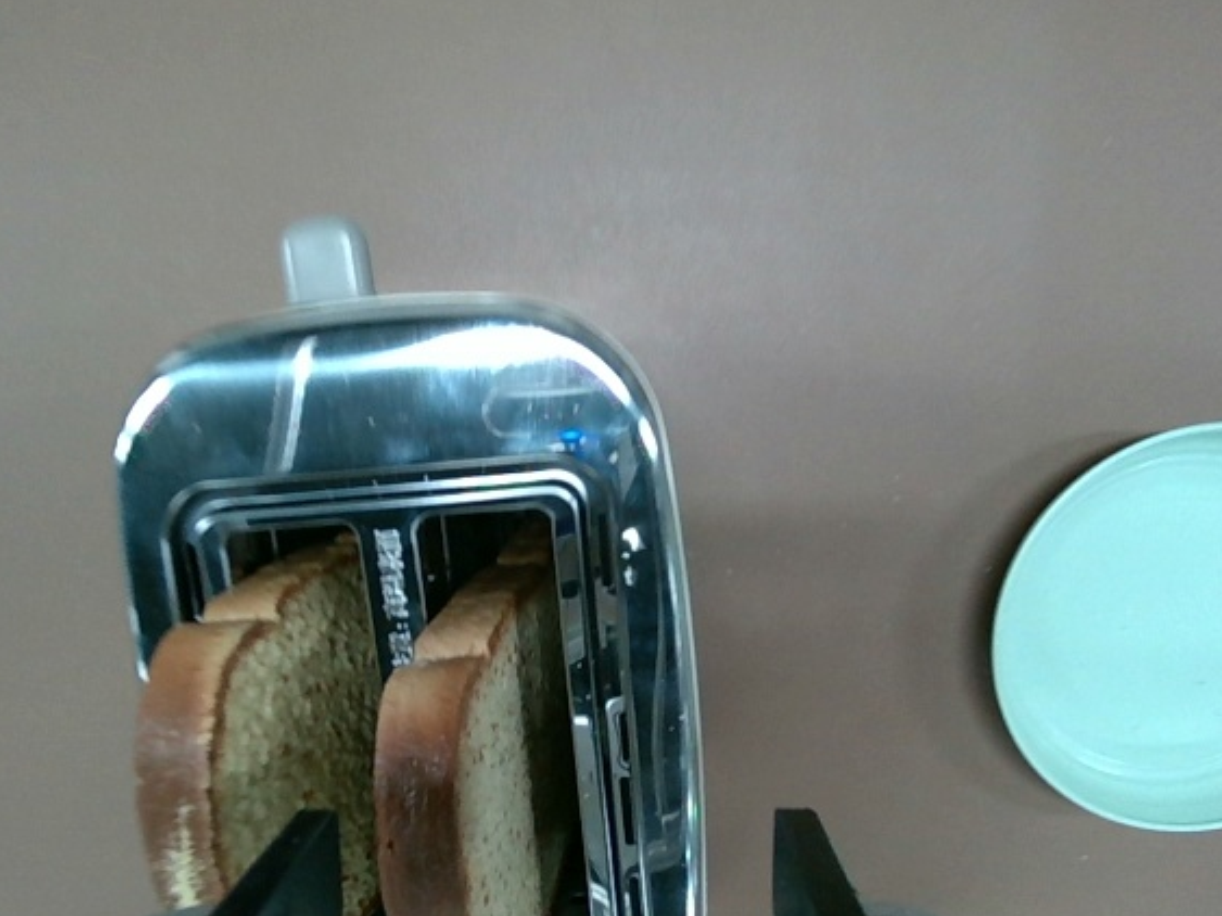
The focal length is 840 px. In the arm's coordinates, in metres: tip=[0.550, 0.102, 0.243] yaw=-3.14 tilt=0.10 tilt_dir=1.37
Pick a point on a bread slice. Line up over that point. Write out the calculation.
Bread slice: pixel (259, 704)
Where the gripper would land: (578, 696)
Gap right in the image ≈ -0.076 m
Gap up in the image ≈ 0.010 m
Image right, in the arm's axes = (cos(yaw), sin(yaw)) = (cos(-3.14), sin(-3.14)) = (-1.000, -0.002)
Image up, in the arm's axes = (-sin(yaw), cos(yaw)) = (0.002, -1.000)
Move = gap right × image right + gap up × image up = -0.076 × (-1.000, -0.002) + 0.010 × (0.002, -1.000) = (0.076, -0.010) m
Goal = tip + move = (0.550, 0.102) + (0.076, -0.010) = (0.626, 0.092) m
Distance to move = √(0.076² + (-0.010)²) = 0.077 m
Already lined up (within 0.02 m)? 0.077 ≥ 0.02, so no
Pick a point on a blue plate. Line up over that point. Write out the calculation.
Blue plate: pixel (1147, 621)
Where the gripper would land: (578, 696)
Gap right in the image ≈ 0.265 m
Gap up in the image ≈ -0.038 m, ignoring height (the point only appears above the landing spot because of the viewpoint)
Image right, in the arm's axes = (cos(yaw), sin(yaw)) = (cos(-3.14), sin(-3.14)) = (-1.000, -0.002)
Image up, in the arm's axes = (-sin(yaw), cos(yaw)) = (0.002, -1.000)
Move = gap right × image right + gap up × image up = 0.265 × (-1.000, -0.002) + (-0.038) × (0.002, -1.000) = (-0.265, 0.037) m
Goal = tip + move = (0.550, 0.102) + (-0.265, 0.037) = (0.285, 0.139) m
Distance to move = √((-0.265)² + 0.037²) = 0.268 m
Already lined up (within 0.02 m)? 0.268 ≥ 0.02, so no
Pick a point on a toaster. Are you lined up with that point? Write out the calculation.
Toaster: pixel (413, 426)
Where the gripper would land: (578, 696)
Gap right in the image ≈ -0.041 m
Gap up in the image ≈ 0.075 m
Image right, in the arm's axes = (cos(yaw), sin(yaw)) = (cos(-3.14), sin(-3.14)) = (-1.000, -0.002)
Image up, in the arm's axes = (-sin(yaw), cos(yaw)) = (0.002, -1.000)
Move = gap right × image right + gap up × image up = -0.041 × (-1.000, -0.002) + 0.075 × (0.002, -1.000) = (0.041, -0.075) m
Goal = tip + move = (0.550, 0.102) + (0.041, -0.075) = (0.591, 0.027) m
Distance to move = √(0.041² + (-0.075)²) = 0.085 m
Lined up (within 0.02 m)? 0.085 ≥ 0.02, so no
